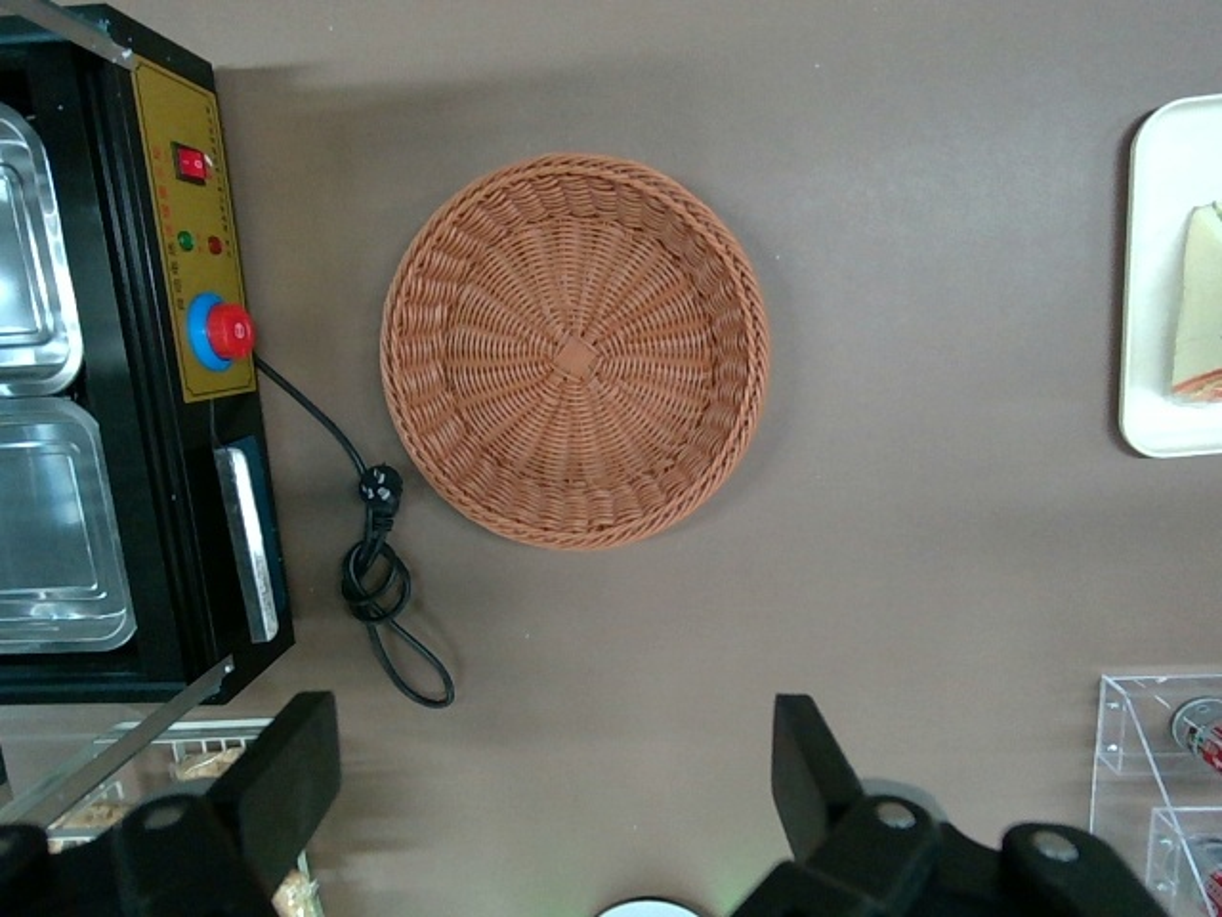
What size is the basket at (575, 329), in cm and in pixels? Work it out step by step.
Actual size ~ 29.0 cm
Edges: (575, 155), (575, 547)
Apparent size = 547 - 155 = 392 px
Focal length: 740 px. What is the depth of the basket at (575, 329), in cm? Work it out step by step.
Depth = focal length * actual size / apparent size = 740 * 29.0 / 392 = 54.7 cm
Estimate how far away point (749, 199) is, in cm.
57.6
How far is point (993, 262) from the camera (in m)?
0.574
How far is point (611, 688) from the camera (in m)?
0.666
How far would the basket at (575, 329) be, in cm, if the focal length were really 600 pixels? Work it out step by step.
Depth = focal length * actual size / apparent size = 600 * 29.0 / 392 = 44.4 cm
